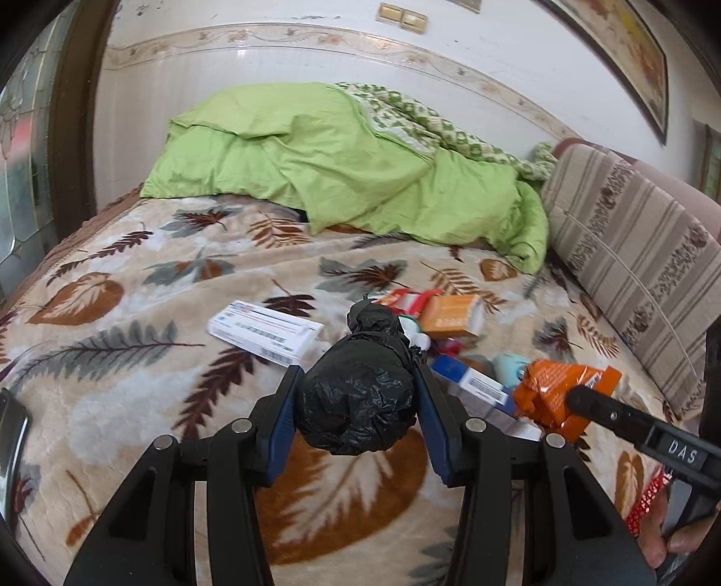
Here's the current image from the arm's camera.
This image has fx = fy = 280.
Pick the farther one: point <544, 163> or point <280, 187>.
[A] point <280, 187>
[B] point <544, 163>
[B]
How far does point <284, 391> sit from point <280, 187>?
[A] 49.7 centimetres
[B] 78.8 centimetres
[A]
Is point <284, 391> more remote from the camera than point <360, 273>?
[A] No
[B] Yes
[A]
